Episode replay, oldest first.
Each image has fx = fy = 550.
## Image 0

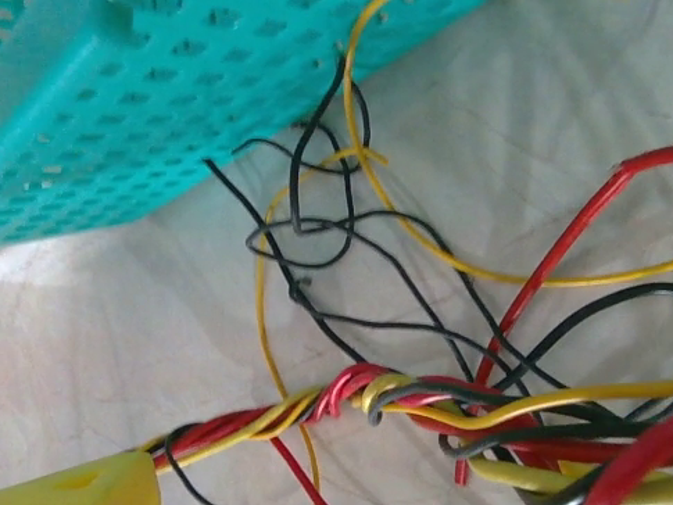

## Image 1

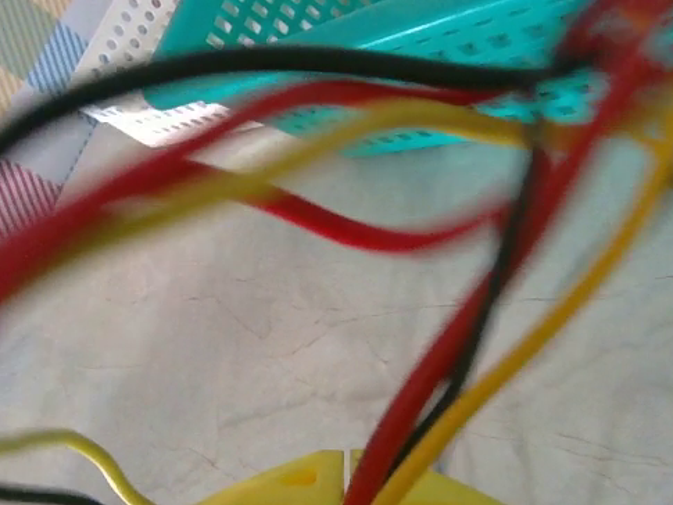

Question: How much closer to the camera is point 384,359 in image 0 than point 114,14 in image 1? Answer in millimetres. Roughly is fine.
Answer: 299mm

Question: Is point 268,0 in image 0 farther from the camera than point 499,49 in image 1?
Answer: no

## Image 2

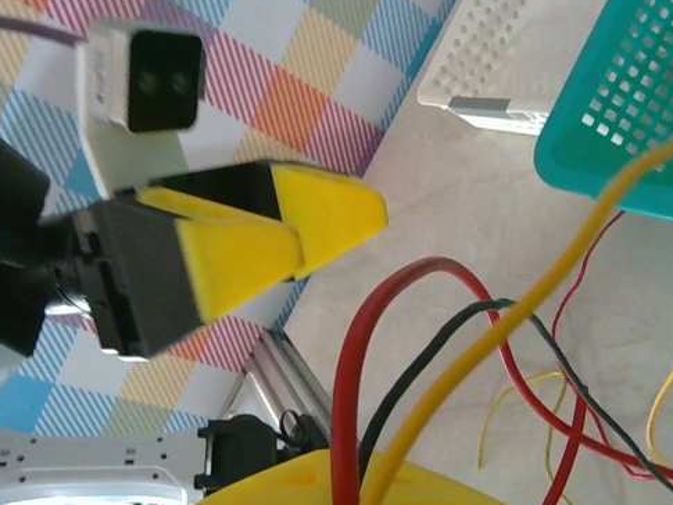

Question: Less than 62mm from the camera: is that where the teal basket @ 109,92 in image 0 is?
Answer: no

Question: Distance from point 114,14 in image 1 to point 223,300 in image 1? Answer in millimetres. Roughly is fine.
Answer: about 293mm

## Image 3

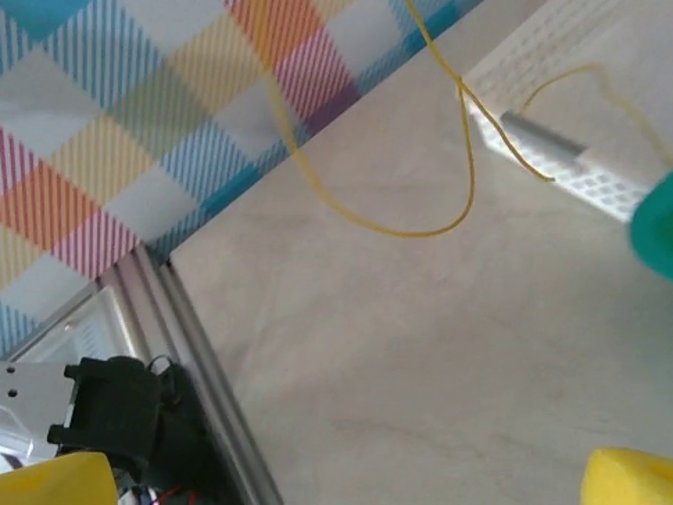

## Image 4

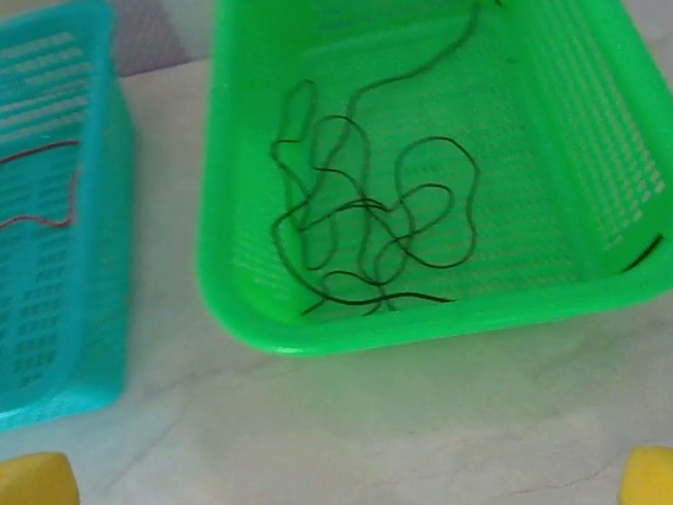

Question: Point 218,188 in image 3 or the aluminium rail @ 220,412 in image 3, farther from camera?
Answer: point 218,188 in image 3

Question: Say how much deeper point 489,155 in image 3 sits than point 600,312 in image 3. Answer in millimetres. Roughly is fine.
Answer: about 131mm

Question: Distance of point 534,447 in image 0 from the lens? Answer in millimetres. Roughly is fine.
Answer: about 93mm

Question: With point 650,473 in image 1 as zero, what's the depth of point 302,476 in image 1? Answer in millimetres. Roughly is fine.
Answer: about -75mm

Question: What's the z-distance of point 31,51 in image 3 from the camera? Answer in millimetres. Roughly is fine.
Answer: about 531mm

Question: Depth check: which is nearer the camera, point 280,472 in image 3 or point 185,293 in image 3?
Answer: point 280,472 in image 3

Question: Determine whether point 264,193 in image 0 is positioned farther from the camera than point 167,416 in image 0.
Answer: no

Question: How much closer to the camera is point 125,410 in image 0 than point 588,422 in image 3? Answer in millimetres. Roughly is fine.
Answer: 118mm

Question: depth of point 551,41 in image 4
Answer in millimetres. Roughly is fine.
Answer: about 404mm

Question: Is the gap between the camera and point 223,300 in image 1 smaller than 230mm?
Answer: no

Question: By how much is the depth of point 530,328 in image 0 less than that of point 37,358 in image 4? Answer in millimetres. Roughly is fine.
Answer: 260mm

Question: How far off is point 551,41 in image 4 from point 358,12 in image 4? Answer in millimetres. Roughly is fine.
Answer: about 177mm

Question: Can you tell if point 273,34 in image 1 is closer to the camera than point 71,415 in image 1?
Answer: yes

